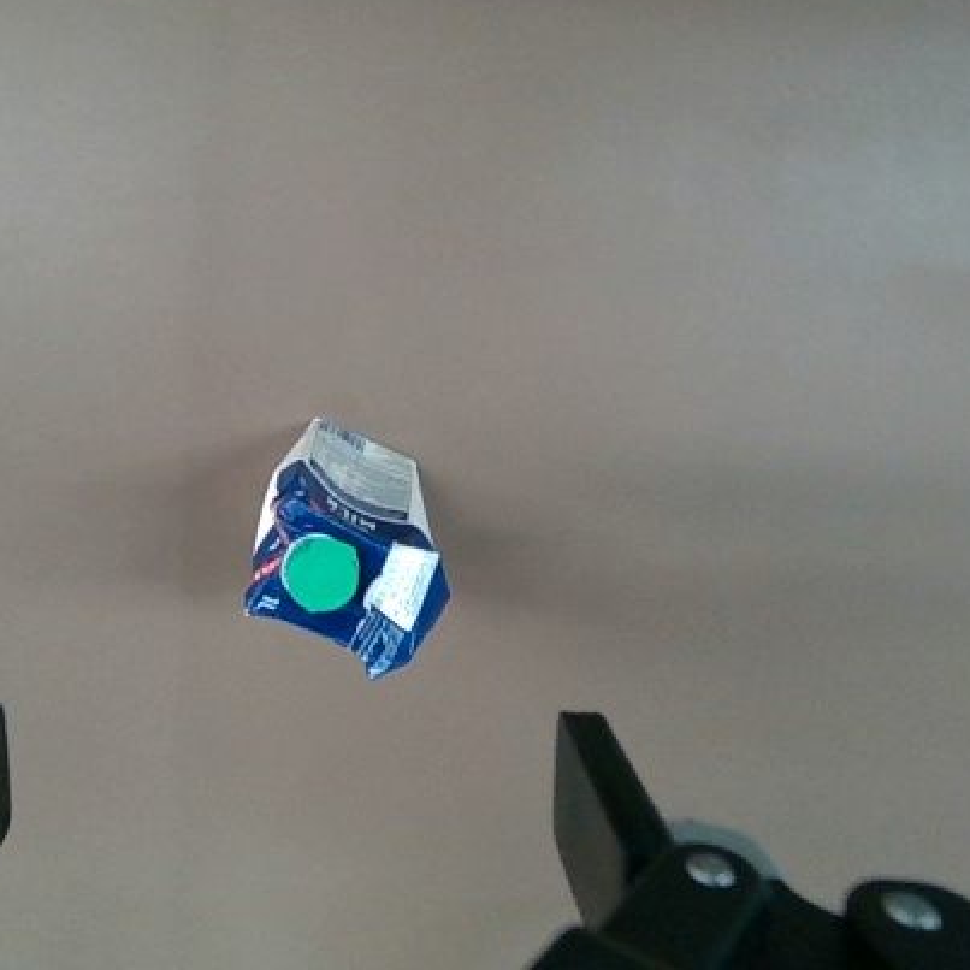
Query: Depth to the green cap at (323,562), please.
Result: 15.8in
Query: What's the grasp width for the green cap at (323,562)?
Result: 1.3in
